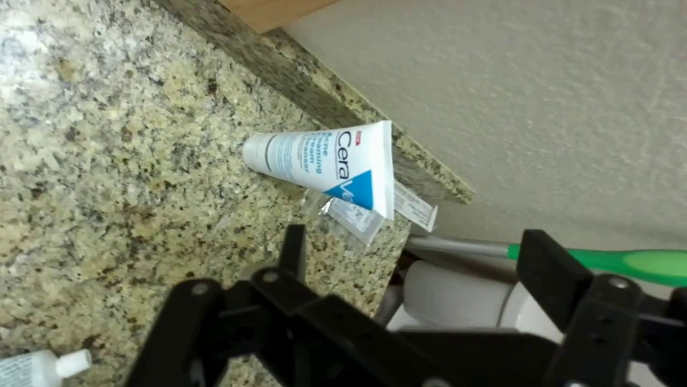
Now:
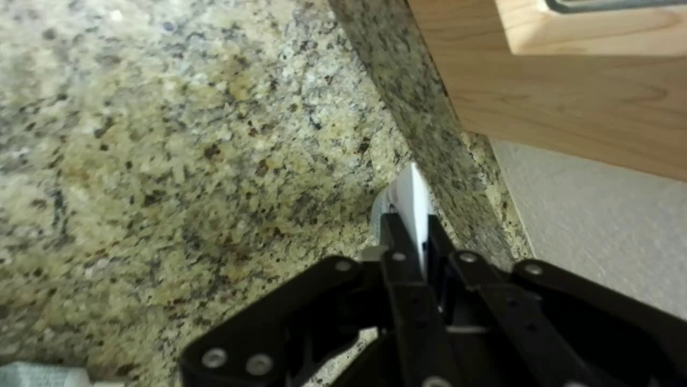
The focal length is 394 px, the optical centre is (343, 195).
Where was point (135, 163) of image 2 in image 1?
[7, 165]
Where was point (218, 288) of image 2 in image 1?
[137, 248]
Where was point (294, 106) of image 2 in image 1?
[129, 72]
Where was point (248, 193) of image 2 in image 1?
[124, 160]
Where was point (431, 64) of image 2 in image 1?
out of view
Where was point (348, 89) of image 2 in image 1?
[172, 42]
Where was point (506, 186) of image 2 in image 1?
[330, 71]
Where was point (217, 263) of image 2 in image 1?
[126, 227]
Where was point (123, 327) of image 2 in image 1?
[68, 307]
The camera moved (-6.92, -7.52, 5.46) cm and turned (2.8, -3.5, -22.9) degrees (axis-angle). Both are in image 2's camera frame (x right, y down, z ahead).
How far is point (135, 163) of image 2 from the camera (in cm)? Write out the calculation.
In image 1: (7, 165)
Lens distortion: small
With the camera's turn undone = (7, 165) rotated by (-2.8, 3.5, 22.9) degrees = (81, 68)
Shift in y = 68 - 163 = -95 px
Pixels from centre = 68 - 195 = -127 px
Depth = (focal length × move down - pixels from centre × move ahead) / shift = (394 × (-7.52) - (-127) × 5.46) / (-95) = (-2962.88 - (-693.42)) / (-95) = -2269.46 / (-95) = 23.9 cm
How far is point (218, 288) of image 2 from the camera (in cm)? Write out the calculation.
In image 1: (137, 248)
Lens distortion: small
With the camera's turn undone = (137, 248) rotated by (-2.8, 3.5, 22.9) degrees = (158, 188)
Shift in y = 188 - 288 = -100 px
Pixels from centre = 188 - 195 = -7 px
Depth = (focal length × move down - pixels from centre × move ahead) / shift = (394 × (-7.52) - (-7) × 5.46) / (-100) = (-2962.88 - (-38.22)) / (-100) = -2924.66 / (-100) = 29.2 cm
